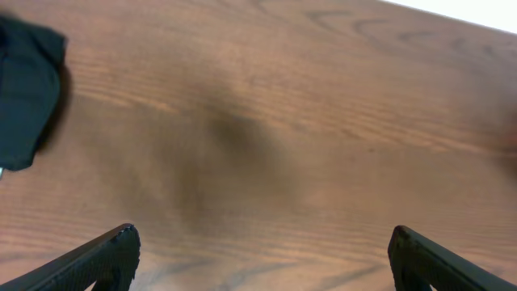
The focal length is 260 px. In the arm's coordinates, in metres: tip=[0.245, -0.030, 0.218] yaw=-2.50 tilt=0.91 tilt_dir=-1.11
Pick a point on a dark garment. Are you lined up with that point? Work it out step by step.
Dark garment: at (31, 44)
Where the gripper would land if lowered vertically: (212, 257)
Error right in the image ≈ -0.236 m
Error up in the image ≈ 0.227 m
Image right, in the arm's axes = (cos(yaw), sin(yaw)) = (cos(-2.50), sin(-2.50)) = (-0.801, -0.598)
Image up, in the arm's axes = (-sin(yaw), cos(yaw)) = (0.598, -0.801)
Move = error right · image right + error up · image up = -0.236 · (-0.801, -0.598) + 0.227 · (0.598, -0.801) = (0.325, -0.041) m
Goal = tip + move = (0.245, -0.030) + (0.325, -0.041) = (0.570, -0.071) m
Length of the move = √(0.325² + (-0.041)²) = 0.328 m
Lined up (within 0.02 m)? 0.328 ≥ 0.02, so no
